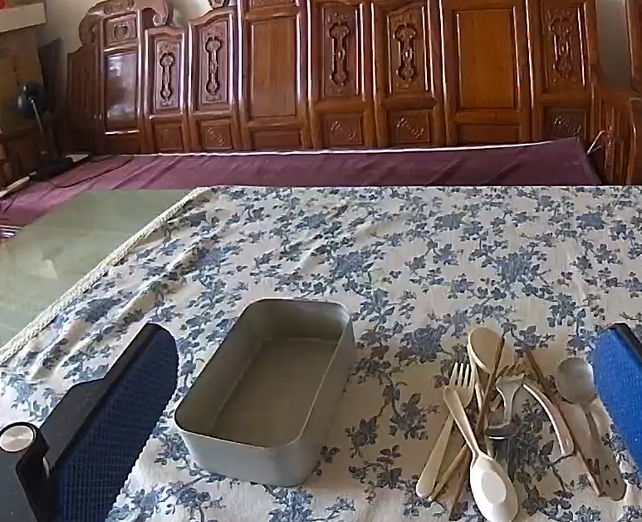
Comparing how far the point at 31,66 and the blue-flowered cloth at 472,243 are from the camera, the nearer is the blue-flowered cloth at 472,243.
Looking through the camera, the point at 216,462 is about 42.1 centimetres away.
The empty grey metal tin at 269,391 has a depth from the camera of 52.5 centimetres.
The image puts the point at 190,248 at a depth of 83.4 centimetres.
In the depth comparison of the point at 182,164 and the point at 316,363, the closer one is the point at 316,363.
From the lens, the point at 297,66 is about 161.6 centimetres away.
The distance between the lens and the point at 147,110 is 189.1 centimetres.
